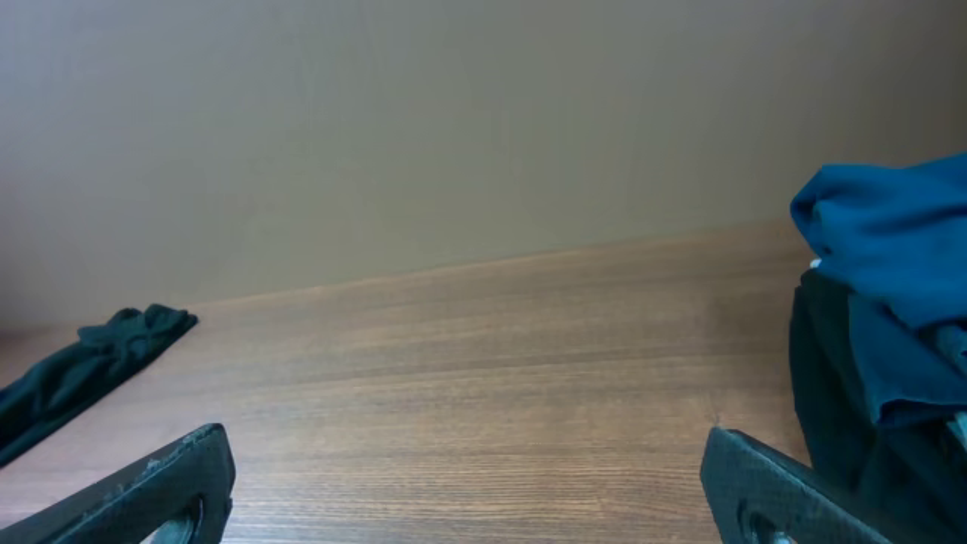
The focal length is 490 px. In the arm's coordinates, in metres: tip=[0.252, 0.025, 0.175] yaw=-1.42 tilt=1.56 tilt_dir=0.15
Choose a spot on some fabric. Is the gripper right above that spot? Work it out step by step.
Fabric: at (878, 216)
Going straight down, the gripper lands: below the image
Offset right in the image ≈ 0.224 m
Offset up in the image ≈ 0.202 m
Image right, in the arm's axes = (cos(yaw), sin(yaw)) = (cos(-1.42), sin(-1.42)) = (0.150, -0.989)
Image up, in the arm's axes = (-sin(yaw), cos(yaw)) = (0.989, 0.150)
Move = offset right × image right + offset up × image up = 0.224 × (0.150, -0.989) + 0.202 × (0.989, 0.150) = (0.233, -0.191) m
Goal = tip + move = (0.252, 0.025) + (0.233, -0.191) = (0.485, -0.166) m
Length of the move = √(0.233² + (-0.191)²) = 0.301 m
Lined up (within 0.02 m)? 0.301 ≥ 0.02, so no
